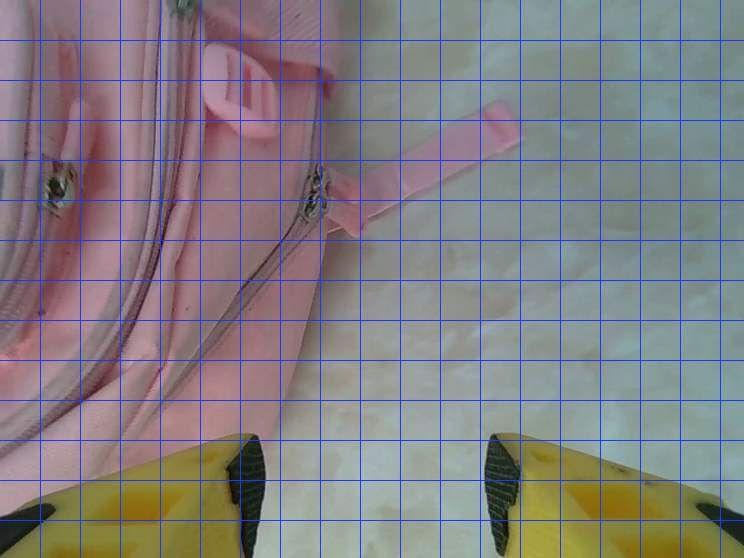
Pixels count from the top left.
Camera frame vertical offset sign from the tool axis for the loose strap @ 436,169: Up
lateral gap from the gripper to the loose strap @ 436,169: 3.6 cm right
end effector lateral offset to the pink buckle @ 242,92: 4.6 cm left
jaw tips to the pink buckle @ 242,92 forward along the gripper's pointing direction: 10.7 cm
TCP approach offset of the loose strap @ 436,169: 19.1 cm
